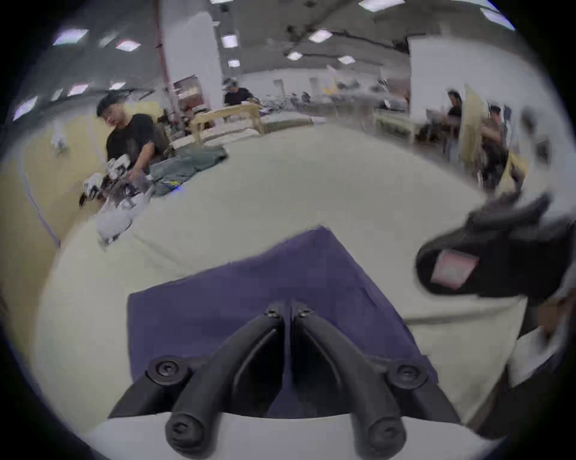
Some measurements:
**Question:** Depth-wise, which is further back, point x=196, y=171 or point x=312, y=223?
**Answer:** Point x=196, y=171.

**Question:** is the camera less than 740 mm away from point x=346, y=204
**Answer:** Yes.

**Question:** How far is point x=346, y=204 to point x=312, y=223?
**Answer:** 94 mm.

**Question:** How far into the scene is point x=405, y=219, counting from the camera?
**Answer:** 285 mm.

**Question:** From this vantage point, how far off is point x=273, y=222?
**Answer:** 315 mm.

